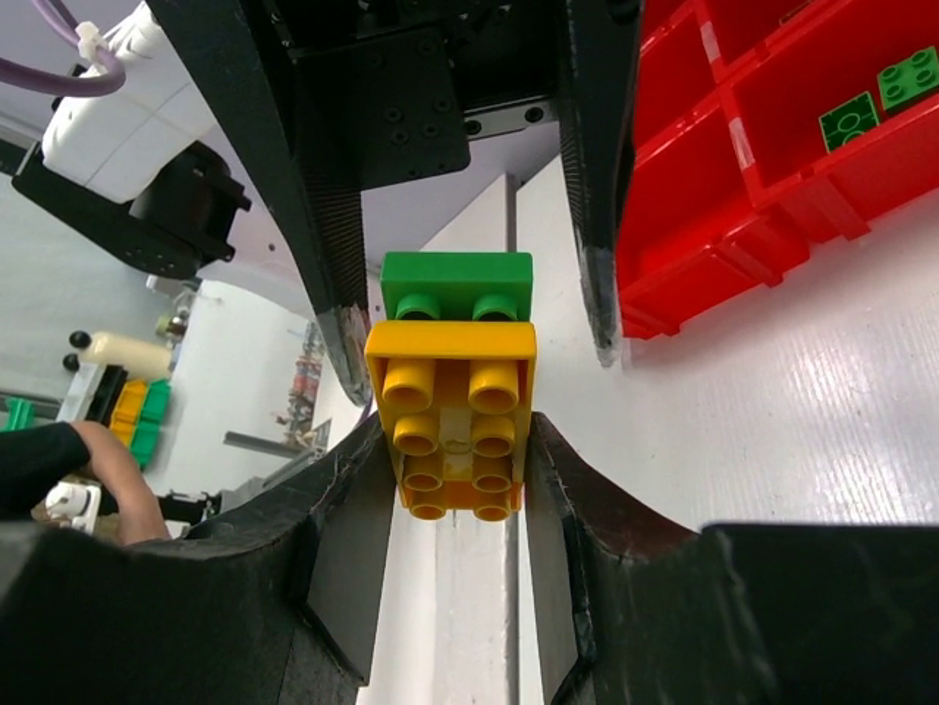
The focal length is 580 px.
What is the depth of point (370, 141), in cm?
17.5
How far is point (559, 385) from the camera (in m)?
0.58
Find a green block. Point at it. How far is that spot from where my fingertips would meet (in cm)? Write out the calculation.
Where the fingertips would meet: at (460, 421), depth ~ 14.9 cm
Green block: at (426, 285), depth ~ 11.7 cm
Forward = object depth - fingertip depth = 11.7 - 14.9 = -3.2 cm
Right of the fingertips ~ -0.6 cm
Down from the fingertips ~ -3.1 cm
Straight-line distance = sqrt(forward**2 + right**2 + down**2) = sqrt((-3.2)**2 + (-0.6)**2 + (-3.1)**2) = 4.5 cm
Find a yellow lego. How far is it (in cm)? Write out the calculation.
Location: (451, 381)
Edges: (380, 419), (530, 421)
Span in the image = sqrt((530 - 380)**2 + (421 - 419)**2) = 150 px
Actual span ~ 3.1 cm
Distance from the camera = focal length * actual span / span in the image = 580 * 3.1 / 150 = 12.0 cm
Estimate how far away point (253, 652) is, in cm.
6.1
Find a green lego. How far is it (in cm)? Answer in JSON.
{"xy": [853, 118], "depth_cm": 37.8}
